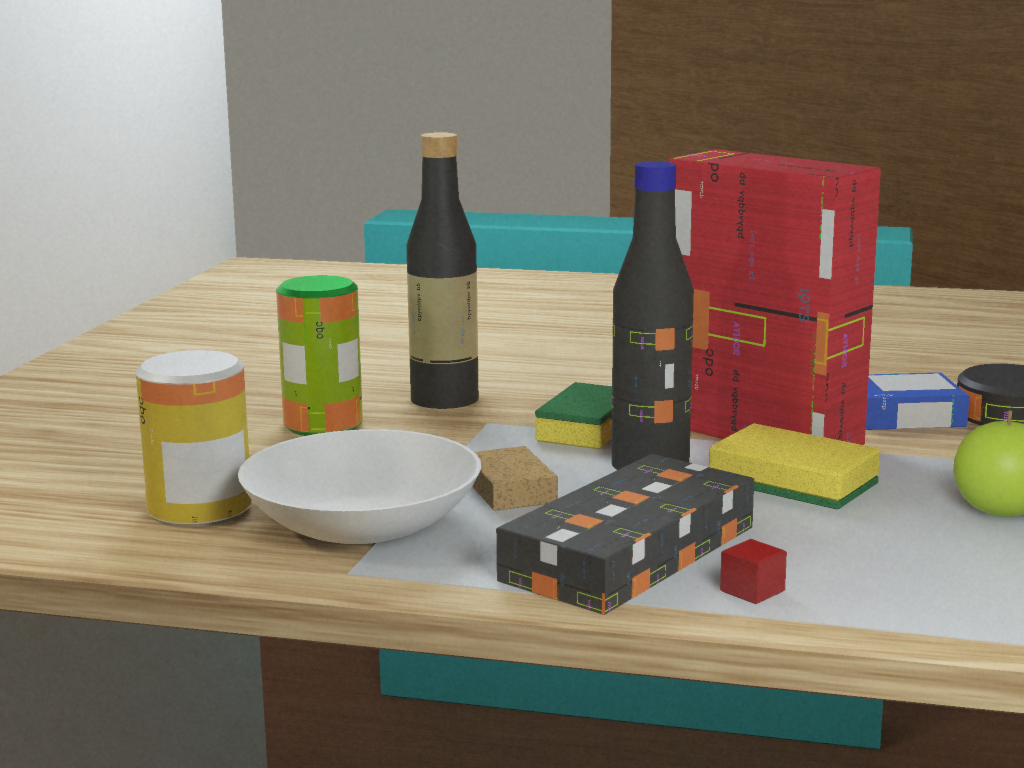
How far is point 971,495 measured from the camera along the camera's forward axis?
1.088 metres

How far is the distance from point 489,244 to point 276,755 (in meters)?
0.869

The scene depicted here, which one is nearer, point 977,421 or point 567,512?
point 567,512

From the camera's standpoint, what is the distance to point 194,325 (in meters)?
1.641

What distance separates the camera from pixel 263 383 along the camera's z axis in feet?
4.708

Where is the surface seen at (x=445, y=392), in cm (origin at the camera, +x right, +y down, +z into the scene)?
(-5.7, 0.7, 135.2)

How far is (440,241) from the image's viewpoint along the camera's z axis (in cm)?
131.7

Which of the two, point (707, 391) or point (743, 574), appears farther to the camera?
point (707, 391)

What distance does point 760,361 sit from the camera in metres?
1.226

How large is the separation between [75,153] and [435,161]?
1.509ft

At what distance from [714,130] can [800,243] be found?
5.046 metres

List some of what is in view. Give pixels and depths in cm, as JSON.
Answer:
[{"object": "box", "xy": [778, 290], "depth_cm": 120.0}]

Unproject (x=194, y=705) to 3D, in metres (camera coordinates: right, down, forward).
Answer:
(-0.390, 0.395, 1.936)

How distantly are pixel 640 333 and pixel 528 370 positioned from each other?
1.060 ft

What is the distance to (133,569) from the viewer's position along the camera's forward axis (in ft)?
3.374

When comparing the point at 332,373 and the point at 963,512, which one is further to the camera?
the point at 332,373

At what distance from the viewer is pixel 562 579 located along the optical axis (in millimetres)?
966

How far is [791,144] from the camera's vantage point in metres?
5.776
